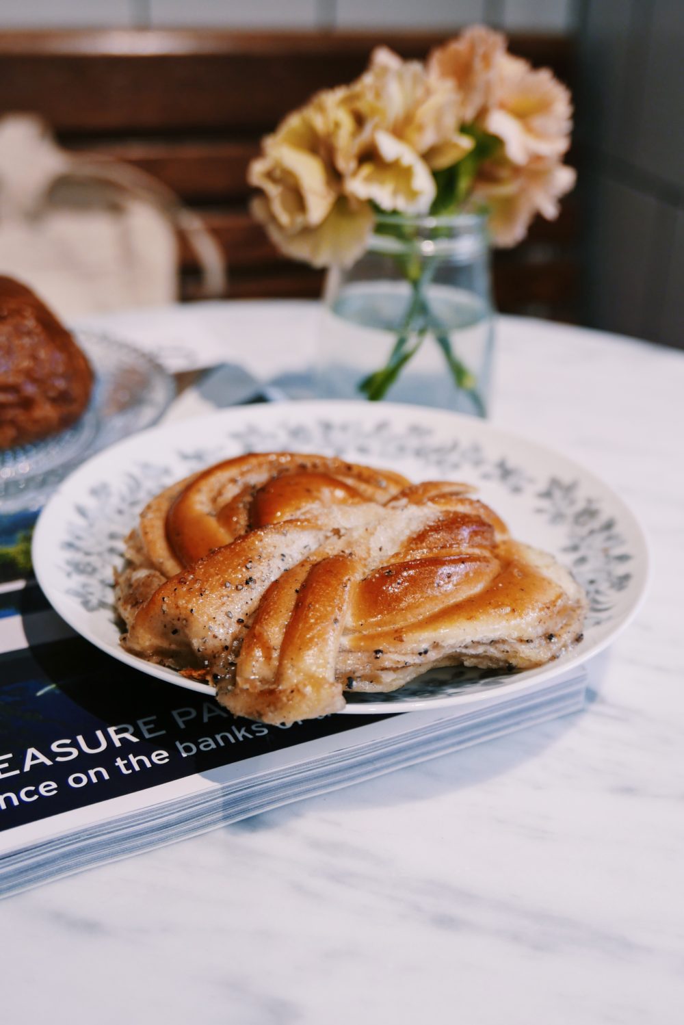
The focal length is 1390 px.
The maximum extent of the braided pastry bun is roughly 141 mm.
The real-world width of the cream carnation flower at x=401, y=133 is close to 57 mm.
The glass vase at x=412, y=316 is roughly 76 mm across.
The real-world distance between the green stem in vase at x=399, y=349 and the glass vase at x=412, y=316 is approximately 15 mm.
